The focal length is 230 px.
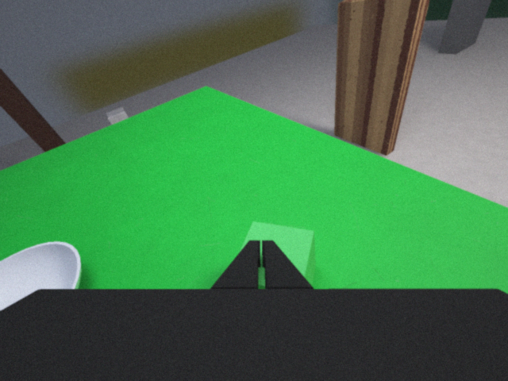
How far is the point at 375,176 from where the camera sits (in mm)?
279

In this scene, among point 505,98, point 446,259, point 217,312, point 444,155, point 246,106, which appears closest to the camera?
point 217,312

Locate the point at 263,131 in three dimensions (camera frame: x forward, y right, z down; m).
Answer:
(0.423, 0.017, -0.110)

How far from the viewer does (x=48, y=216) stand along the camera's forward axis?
36.2 centimetres

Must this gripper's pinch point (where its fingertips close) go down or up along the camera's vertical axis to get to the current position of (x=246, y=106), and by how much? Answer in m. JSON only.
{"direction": "up", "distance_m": 0.233}

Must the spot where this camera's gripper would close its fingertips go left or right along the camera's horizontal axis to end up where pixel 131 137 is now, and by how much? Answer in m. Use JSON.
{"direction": "left", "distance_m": 0.295}

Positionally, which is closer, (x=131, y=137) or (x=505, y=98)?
(x=131, y=137)

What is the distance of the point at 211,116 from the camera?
0.524 meters

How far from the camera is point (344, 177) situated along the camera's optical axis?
0.948ft

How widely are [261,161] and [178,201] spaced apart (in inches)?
5.45

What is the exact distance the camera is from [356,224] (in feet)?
0.770

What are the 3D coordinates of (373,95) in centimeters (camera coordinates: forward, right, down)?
(130.3, 68.5, -54.4)

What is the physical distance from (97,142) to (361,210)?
1.968 feet

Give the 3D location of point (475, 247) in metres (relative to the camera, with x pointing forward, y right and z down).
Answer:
(0.193, 0.189, 0.049)

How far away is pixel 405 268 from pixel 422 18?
1292 millimetres

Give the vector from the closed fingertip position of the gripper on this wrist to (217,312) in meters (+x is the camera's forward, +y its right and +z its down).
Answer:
(-0.103, -0.015, -0.005)

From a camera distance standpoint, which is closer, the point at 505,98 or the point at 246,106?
the point at 246,106

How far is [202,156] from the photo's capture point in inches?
15.84

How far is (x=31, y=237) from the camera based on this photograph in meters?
0.333

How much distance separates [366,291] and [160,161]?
0.418 meters

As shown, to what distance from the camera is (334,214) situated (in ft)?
0.821

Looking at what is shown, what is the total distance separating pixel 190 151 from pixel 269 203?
0.705ft

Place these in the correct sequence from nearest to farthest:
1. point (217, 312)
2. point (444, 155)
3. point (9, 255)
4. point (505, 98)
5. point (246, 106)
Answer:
point (217, 312) → point (9, 255) → point (246, 106) → point (444, 155) → point (505, 98)

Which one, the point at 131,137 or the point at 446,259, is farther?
the point at 131,137

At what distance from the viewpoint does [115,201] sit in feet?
1.167

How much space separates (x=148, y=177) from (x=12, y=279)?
0.664 feet

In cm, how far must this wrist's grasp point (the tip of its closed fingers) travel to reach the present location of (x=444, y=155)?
163.7
